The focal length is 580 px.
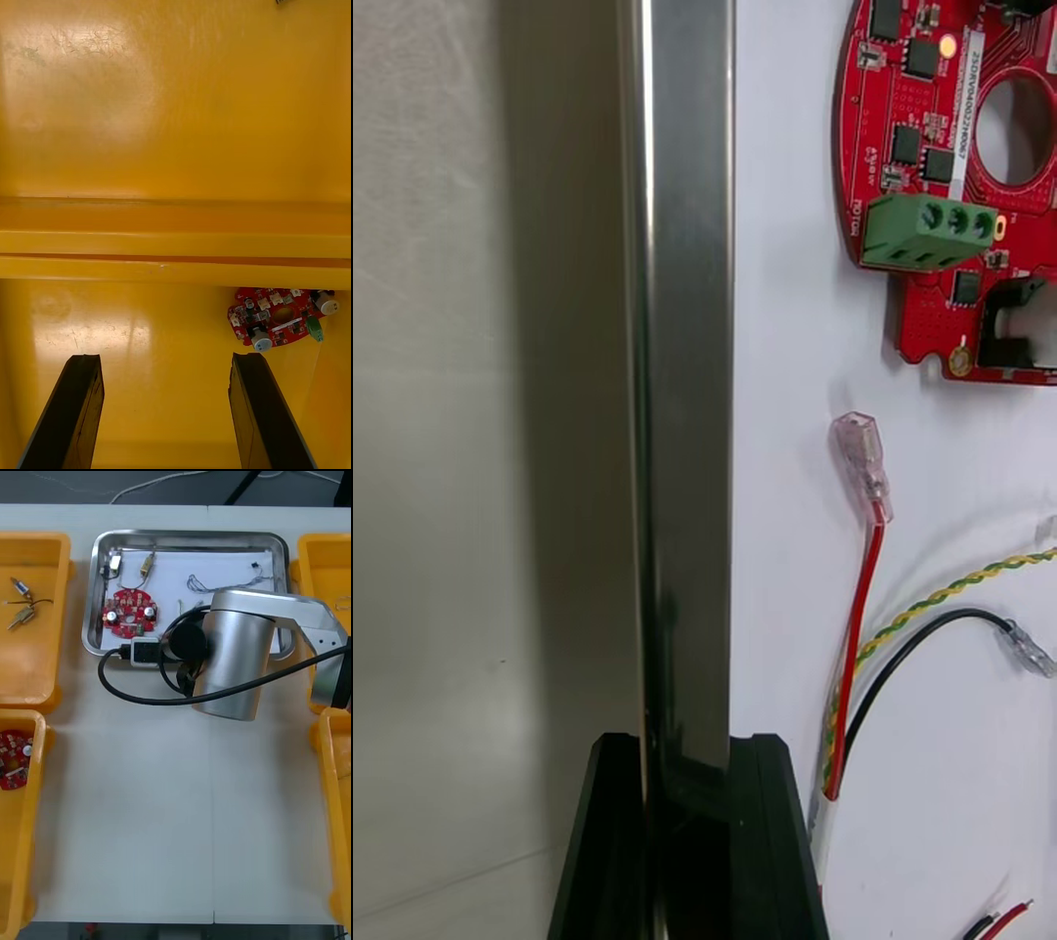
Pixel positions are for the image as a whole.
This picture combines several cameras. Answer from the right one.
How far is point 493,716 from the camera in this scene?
0.134 m

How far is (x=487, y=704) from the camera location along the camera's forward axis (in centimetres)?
13.3

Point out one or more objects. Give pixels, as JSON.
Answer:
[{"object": "red circuit board", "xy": [941, 178]}, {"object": "metal tray", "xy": [684, 369]}]

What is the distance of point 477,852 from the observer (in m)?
0.140
